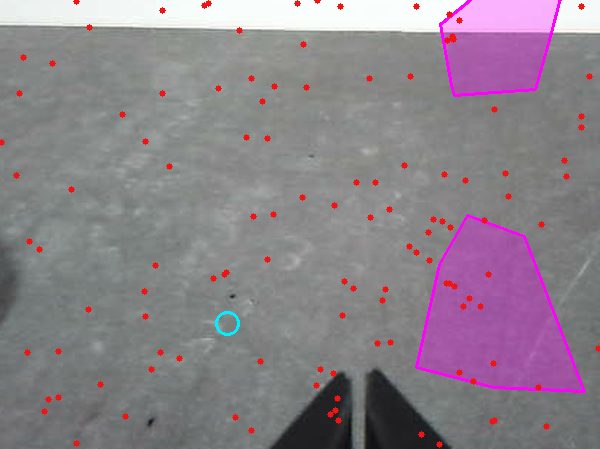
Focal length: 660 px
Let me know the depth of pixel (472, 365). 28.5 cm.
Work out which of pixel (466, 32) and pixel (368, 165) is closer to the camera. Pixel (368, 165).
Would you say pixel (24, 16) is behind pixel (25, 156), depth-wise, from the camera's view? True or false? True.
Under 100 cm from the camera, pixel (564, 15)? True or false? True.
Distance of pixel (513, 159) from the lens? 44.5 cm.
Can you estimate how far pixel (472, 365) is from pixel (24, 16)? 65.6 cm.
